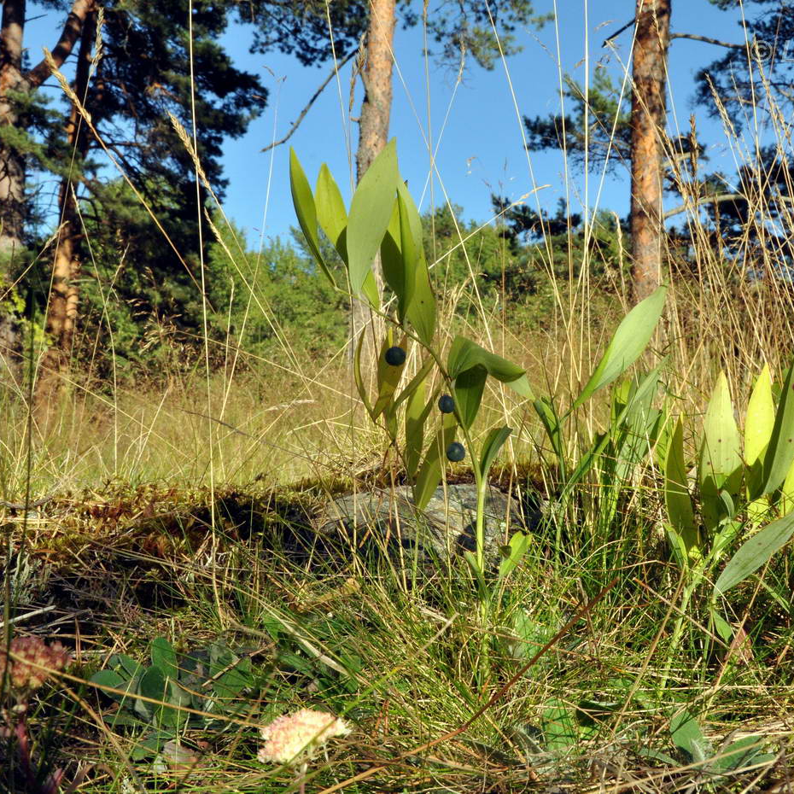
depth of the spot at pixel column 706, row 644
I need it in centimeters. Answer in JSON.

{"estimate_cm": 52.8}

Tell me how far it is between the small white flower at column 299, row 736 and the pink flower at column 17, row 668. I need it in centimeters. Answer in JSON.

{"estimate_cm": 16.4}

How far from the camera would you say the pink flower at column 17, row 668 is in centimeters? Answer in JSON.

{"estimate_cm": 44.1}

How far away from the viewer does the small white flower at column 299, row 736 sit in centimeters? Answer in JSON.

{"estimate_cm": 38.7}

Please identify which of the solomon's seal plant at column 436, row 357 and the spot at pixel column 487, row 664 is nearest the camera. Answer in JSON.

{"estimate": "solomon's seal plant at column 436, row 357"}

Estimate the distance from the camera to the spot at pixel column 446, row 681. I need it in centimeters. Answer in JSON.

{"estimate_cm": 49.8}

